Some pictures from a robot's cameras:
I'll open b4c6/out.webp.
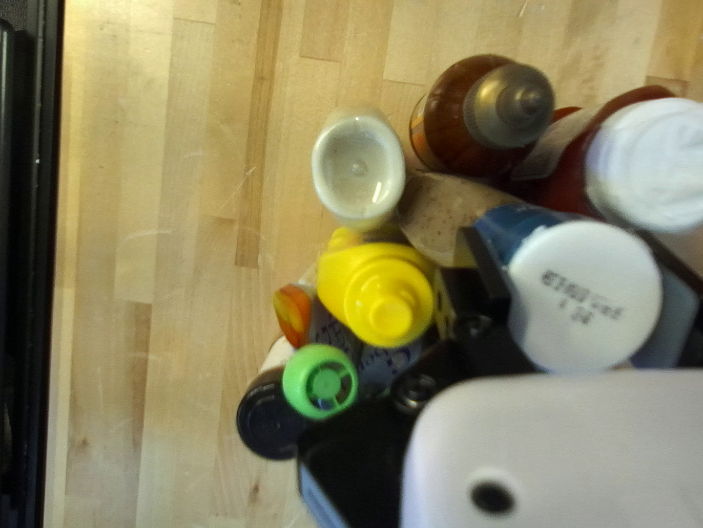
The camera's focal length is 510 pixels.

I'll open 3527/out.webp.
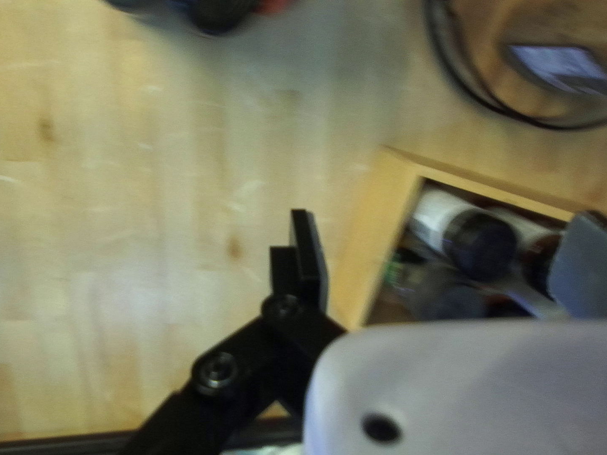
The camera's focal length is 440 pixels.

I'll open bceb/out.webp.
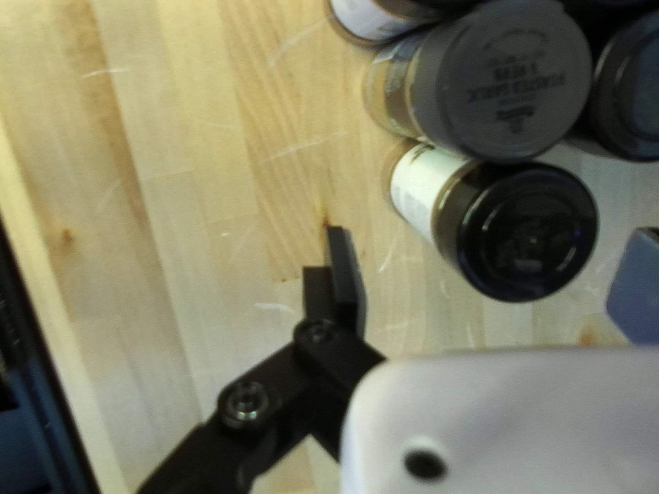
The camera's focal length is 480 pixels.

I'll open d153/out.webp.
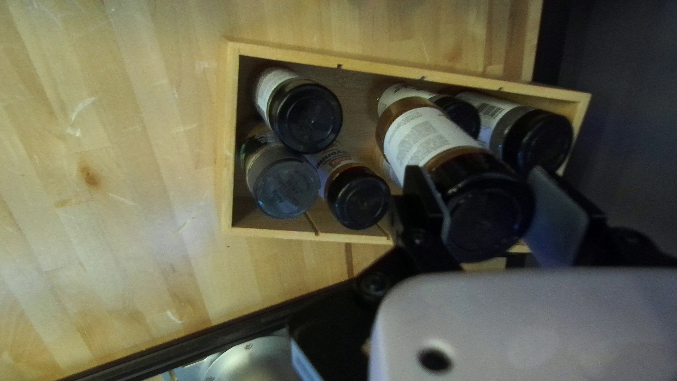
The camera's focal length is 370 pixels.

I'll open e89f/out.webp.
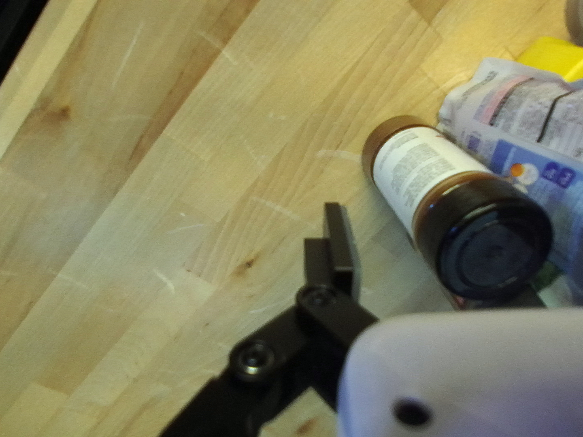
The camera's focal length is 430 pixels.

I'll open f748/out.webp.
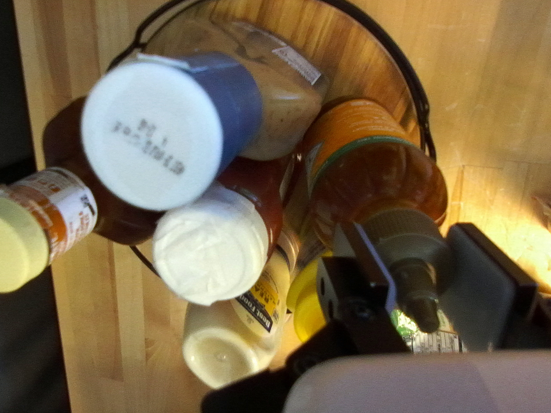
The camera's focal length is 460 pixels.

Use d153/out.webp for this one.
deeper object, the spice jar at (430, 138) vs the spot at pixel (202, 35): the spot at pixel (202, 35)
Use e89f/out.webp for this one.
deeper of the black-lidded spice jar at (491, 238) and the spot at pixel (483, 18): the spot at pixel (483, 18)
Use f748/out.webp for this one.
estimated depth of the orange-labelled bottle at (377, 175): 18.3 cm
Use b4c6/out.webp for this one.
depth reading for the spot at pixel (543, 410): 8.6 cm
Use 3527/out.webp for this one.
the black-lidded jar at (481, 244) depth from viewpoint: 30.2 cm
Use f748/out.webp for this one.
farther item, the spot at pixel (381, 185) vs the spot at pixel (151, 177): the spot at pixel (381, 185)
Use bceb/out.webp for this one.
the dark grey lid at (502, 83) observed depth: 13.2 cm
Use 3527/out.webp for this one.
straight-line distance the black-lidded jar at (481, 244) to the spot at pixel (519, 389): 23.7 cm
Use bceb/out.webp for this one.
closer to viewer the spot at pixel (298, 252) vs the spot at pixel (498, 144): the spot at pixel (498, 144)
